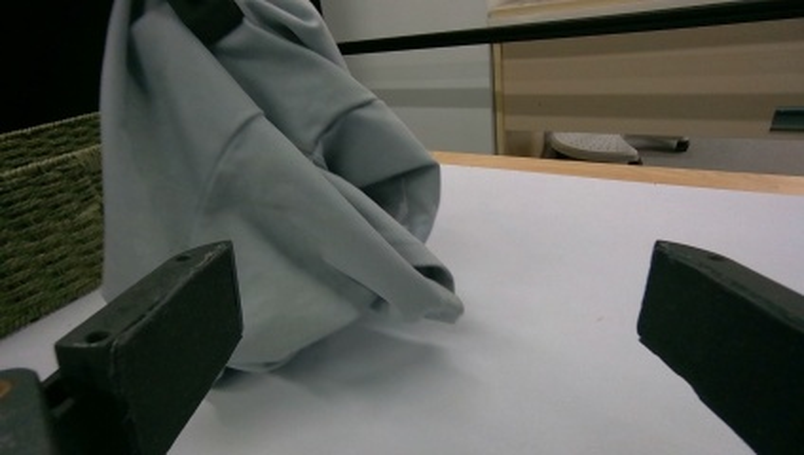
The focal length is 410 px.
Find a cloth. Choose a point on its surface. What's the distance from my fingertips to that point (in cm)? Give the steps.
Where the fingertips would meet: pixel (433, 251), depth ≈ 11.2 cm
Cloth: pixel (264, 190), depth ≈ 20.4 cm
Ahead = object depth − fingertip depth = 20.4 − 11.2 = 9.2 cm
Right of the fingertips ≈ -7.7 cm
Down from the fingertips ≈ -2.5 cm
Total distance = √(ahead² + right² + down²) = √(9.2² + (-7.7)² + (-2.5)²) = 12.3 cm
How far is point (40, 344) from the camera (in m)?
0.324
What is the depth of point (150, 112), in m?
0.209
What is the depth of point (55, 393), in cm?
5.8
